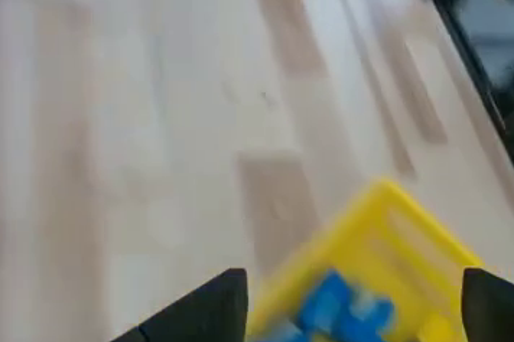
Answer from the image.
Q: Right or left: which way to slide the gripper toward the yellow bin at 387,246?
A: right
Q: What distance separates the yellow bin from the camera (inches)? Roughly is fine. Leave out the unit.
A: 12
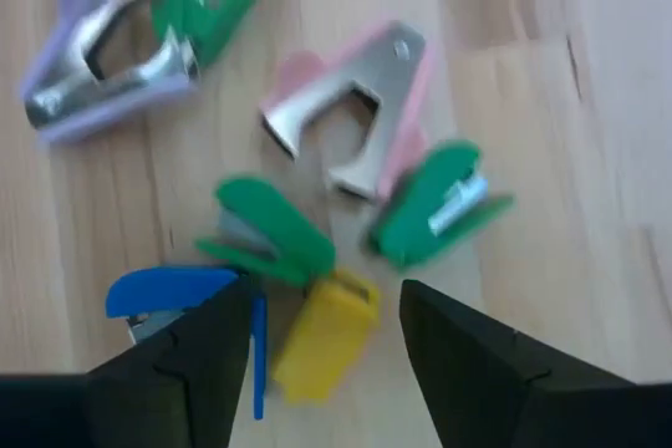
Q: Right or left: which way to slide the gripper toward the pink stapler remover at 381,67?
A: right
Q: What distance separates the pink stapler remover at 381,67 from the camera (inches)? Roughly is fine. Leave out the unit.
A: 5
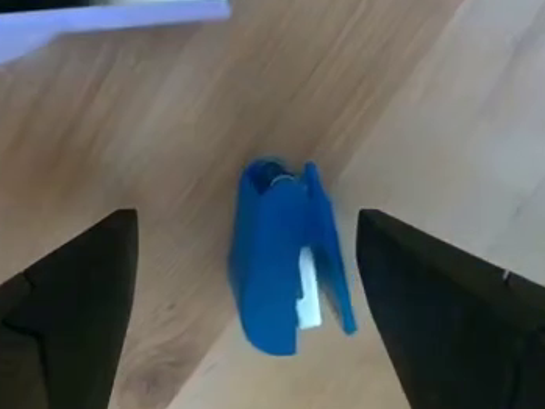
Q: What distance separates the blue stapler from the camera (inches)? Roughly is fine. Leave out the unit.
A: 4
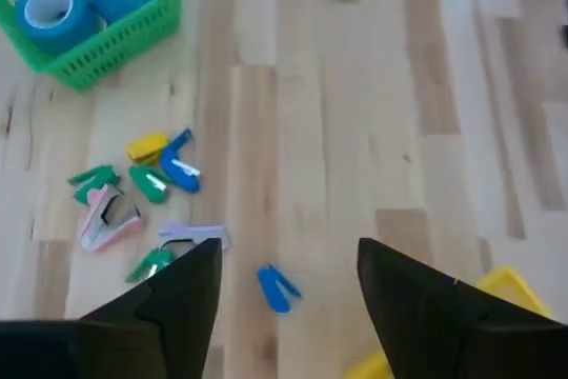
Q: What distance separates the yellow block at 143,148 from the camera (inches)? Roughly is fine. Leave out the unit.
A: 12
